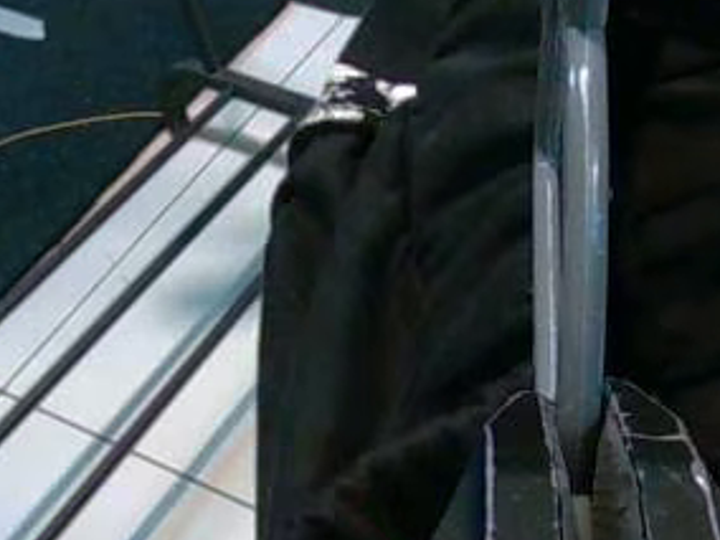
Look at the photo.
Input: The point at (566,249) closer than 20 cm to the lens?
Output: Yes.
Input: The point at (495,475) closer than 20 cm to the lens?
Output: Yes.
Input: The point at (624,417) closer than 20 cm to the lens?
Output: Yes.
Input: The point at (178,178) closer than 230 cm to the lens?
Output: Yes.
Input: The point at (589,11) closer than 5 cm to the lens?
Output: No.
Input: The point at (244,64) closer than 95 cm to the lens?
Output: No.
